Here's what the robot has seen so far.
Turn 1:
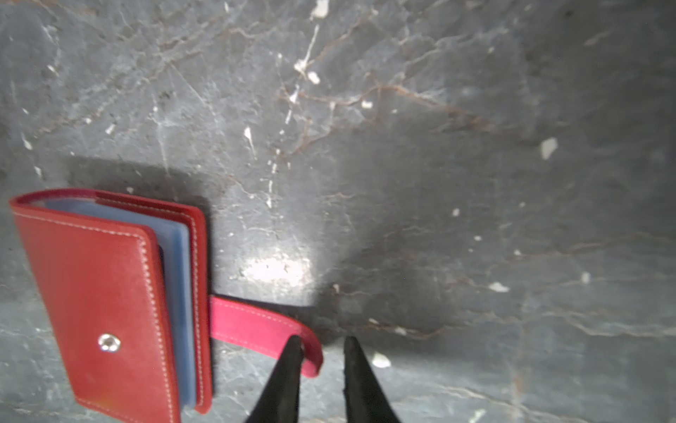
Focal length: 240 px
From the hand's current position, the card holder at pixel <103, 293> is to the left.
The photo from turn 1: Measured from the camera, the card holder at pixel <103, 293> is 9 cm away.
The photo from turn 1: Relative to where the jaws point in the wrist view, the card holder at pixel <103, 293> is 2 cm up.
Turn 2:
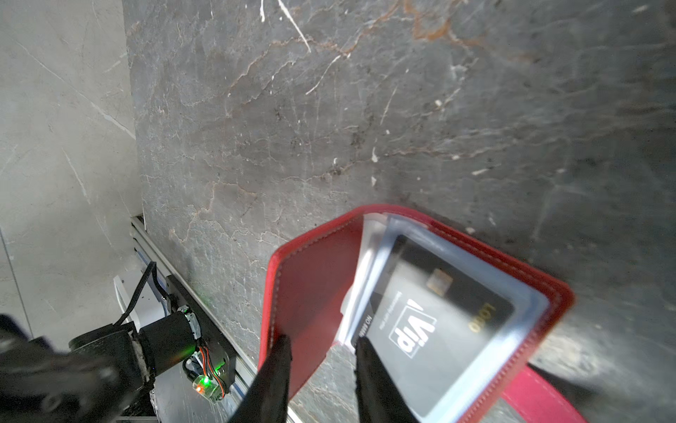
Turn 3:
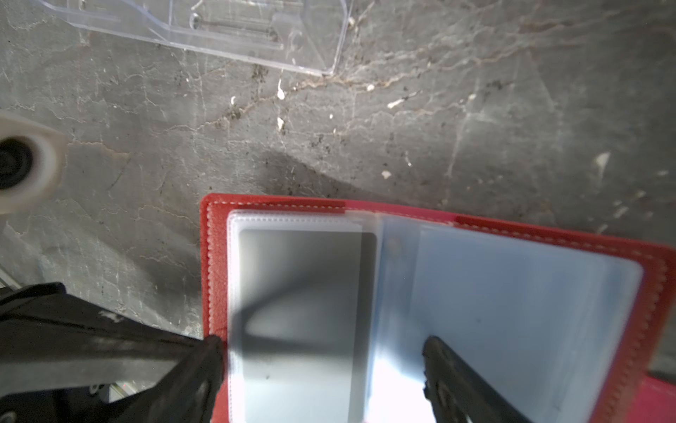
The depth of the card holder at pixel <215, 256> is 10 cm.
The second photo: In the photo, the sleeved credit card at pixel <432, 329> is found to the right of the gripper.
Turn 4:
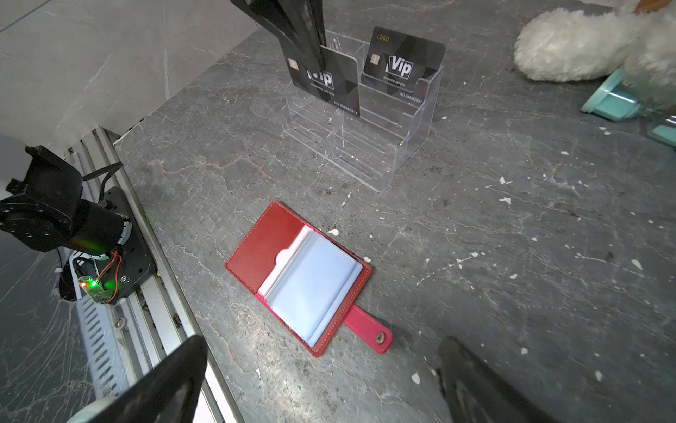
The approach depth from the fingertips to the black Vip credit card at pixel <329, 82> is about 17 cm.
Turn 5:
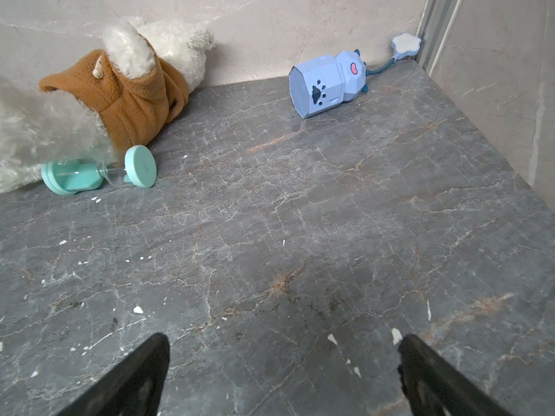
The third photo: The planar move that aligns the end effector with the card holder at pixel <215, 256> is 4 cm to the left and 3 cm up.
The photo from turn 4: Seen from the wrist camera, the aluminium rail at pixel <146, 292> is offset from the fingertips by 24 cm to the left.
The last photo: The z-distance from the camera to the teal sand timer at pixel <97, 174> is 26 cm.
